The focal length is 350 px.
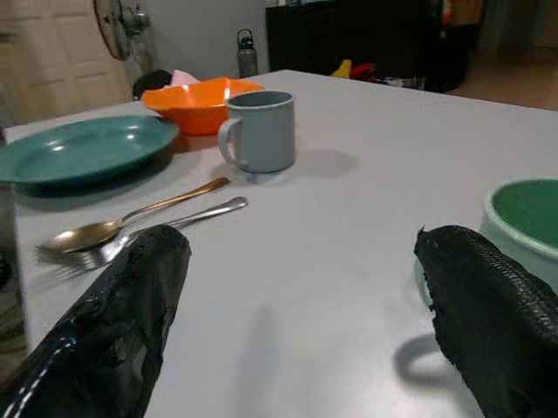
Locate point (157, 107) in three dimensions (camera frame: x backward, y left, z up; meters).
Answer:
(-0.486, 0.166, 0.135)

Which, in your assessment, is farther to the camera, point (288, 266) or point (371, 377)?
point (288, 266)

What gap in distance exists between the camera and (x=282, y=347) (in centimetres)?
20.7

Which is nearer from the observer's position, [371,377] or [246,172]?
[371,377]

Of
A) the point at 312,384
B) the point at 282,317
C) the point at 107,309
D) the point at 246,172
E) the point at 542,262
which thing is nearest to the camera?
the point at 107,309

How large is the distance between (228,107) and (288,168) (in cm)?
9.5

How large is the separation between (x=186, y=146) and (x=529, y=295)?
0.480 m

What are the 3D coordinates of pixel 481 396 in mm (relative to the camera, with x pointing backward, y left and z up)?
(-75, -43, -40)

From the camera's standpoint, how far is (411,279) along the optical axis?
0.244 meters

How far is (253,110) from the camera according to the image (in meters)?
0.362

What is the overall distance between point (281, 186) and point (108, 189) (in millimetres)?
195

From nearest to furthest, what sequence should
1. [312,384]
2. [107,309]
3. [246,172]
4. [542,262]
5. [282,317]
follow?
[107,309] → [542,262] → [312,384] → [282,317] → [246,172]

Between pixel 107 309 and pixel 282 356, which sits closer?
pixel 107 309

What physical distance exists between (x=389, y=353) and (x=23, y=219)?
361 mm

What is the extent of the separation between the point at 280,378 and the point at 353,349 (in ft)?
0.146

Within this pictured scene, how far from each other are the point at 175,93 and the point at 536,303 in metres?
0.601

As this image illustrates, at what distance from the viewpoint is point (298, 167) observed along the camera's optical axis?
1.344ft

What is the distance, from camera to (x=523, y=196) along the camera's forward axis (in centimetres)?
19.7

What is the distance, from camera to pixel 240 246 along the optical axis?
0.290 m

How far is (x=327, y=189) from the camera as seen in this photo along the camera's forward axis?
1.188 feet

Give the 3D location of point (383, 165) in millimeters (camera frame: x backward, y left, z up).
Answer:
(-395, -117, 45)

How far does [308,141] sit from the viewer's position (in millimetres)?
473

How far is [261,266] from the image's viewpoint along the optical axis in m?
0.268
